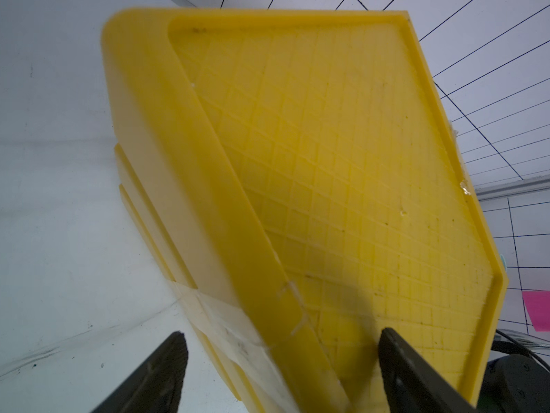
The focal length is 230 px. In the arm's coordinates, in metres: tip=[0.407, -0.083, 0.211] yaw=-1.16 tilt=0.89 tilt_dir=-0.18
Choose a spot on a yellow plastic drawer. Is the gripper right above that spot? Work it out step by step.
Yellow plastic drawer: pixel (300, 201)
Spot straight below the gripper: (176, 293)
Offset right in the image: about -0.003 m
Offset up in the image: about 0.048 m
Image right, in the arm's axes = (cos(yaw), sin(yaw)) = (cos(-1.16), sin(-1.16)) = (0.399, -0.917)
Image up, in the arm's axes = (-sin(yaw), cos(yaw)) = (0.917, 0.399)
Move = offset right * image right + offset up * image up = -0.003 * (0.399, -0.917) + 0.048 * (0.917, 0.399) = (0.043, 0.022) m
Goal = tip + move = (0.407, -0.083) + (0.043, 0.022) = (0.450, -0.061) m
Length of the move = sqrt(0.043^2 + 0.022^2) = 0.048 m
Lined up (within 0.02 m)? 0.048 >= 0.02, so no
